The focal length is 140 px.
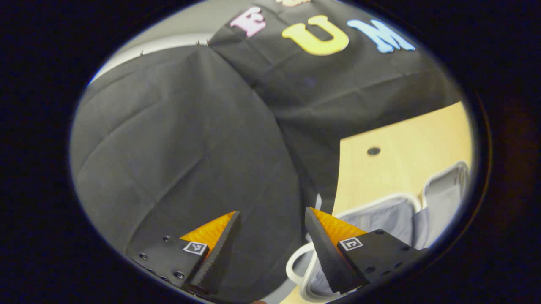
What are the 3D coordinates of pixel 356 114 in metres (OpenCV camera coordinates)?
(0.541, -0.291, 0.696)

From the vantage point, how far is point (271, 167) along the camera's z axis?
93.7cm

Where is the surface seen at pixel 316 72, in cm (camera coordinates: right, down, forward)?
(29.6, -59.4, 67.9)

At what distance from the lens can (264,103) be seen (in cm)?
107.1

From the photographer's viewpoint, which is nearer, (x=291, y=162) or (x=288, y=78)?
(x=288, y=78)

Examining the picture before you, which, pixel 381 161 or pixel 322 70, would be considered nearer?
pixel 381 161

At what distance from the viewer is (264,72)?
83.8 cm

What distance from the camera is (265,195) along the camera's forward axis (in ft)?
2.704

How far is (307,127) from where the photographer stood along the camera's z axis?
0.985m

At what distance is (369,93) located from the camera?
57.0 centimetres

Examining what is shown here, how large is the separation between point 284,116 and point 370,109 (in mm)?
651

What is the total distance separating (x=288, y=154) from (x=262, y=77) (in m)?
0.742

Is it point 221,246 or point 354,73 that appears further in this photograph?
point 354,73

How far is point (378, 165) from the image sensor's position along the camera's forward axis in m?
0.379

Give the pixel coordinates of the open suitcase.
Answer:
(439, 198)

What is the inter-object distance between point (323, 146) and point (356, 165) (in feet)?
1.856

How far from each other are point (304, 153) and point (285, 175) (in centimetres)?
29.2

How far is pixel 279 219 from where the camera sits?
2.782 feet
